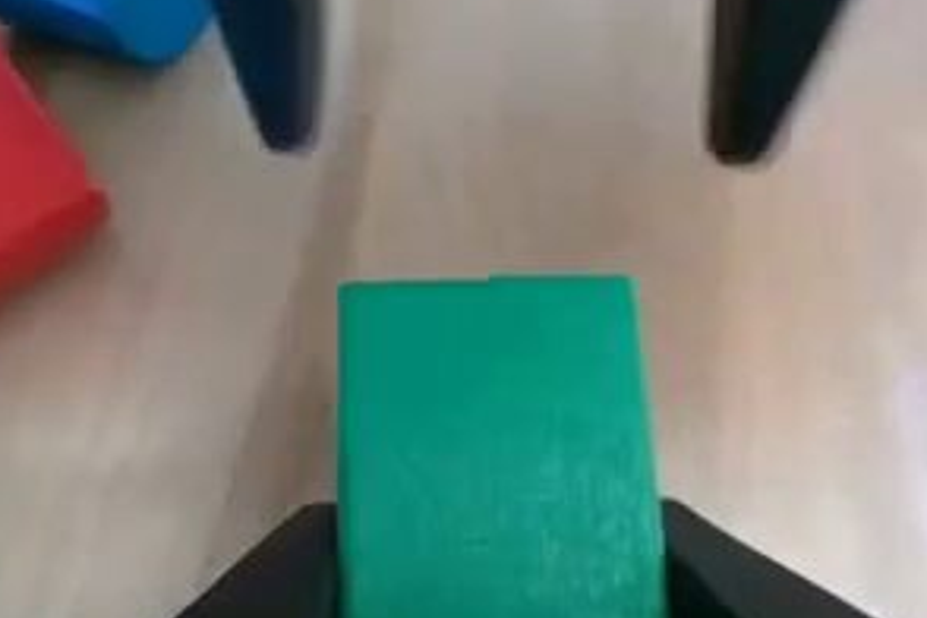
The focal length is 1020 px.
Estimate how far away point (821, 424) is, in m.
0.118
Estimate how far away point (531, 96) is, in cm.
13.8
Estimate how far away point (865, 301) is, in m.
0.123
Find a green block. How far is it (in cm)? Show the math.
Position in the image: (502, 550)
Opposite edges: (337, 483), (655, 474)
Size in the image = √((655 − 337)² + (483 − 474)²) = 318 px
True size ≈ 3.0 cm
Depth = focal length × true size ÷ size in the image = 1020 × 3.0 ÷ 318 = 9.6 cm
